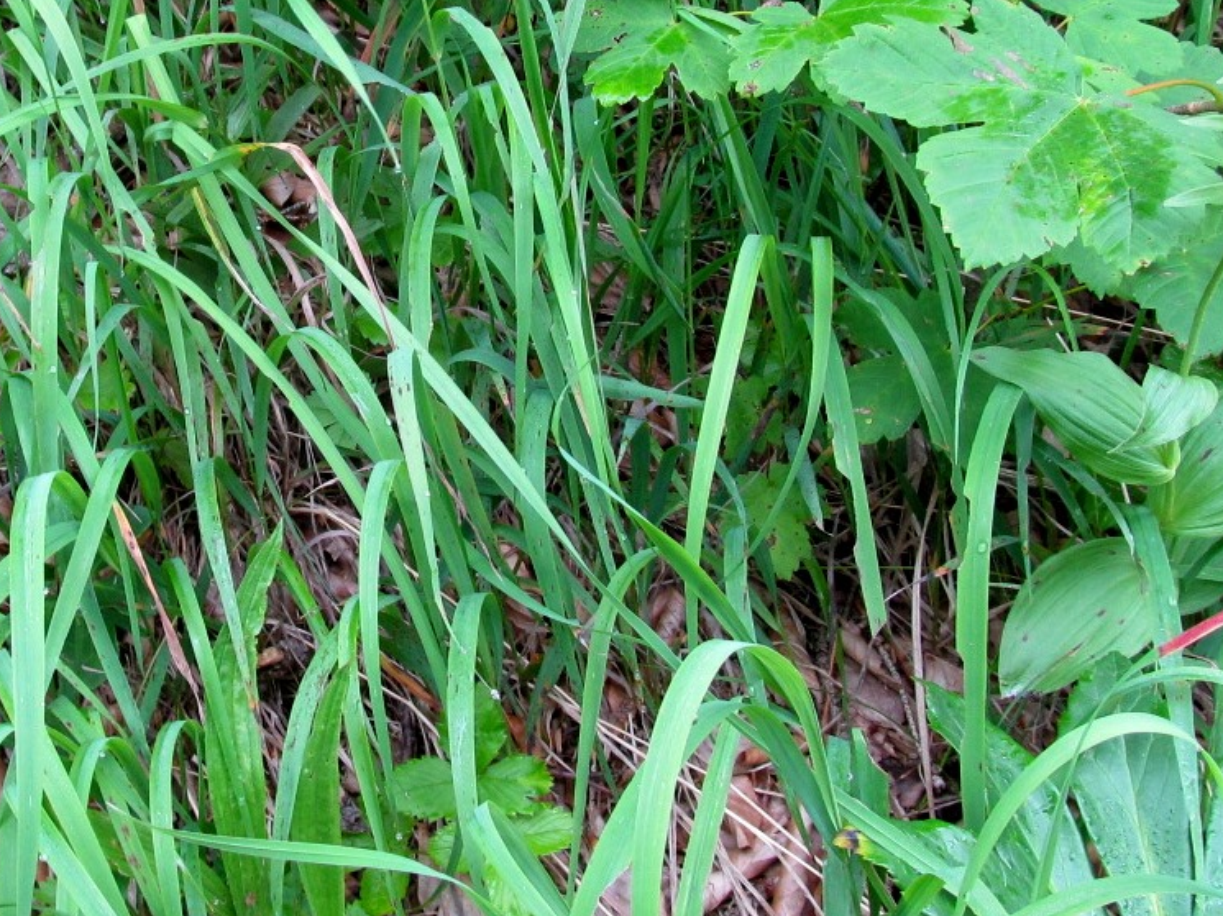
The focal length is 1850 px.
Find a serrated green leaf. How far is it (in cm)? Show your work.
Pixel: (1064, 183)
Edges: (929, 186), (1210, 178)
Size in pixels = √((1210 - 929)² + (186 - 178)²) = 281 px
True size ≈ 7.2 cm
Distance = focal length × true size / size in pixels = 1850 × 7.2 / 281 = 47.4 cm
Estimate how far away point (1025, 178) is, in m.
0.47
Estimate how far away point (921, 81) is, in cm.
49.0
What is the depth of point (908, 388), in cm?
58.6
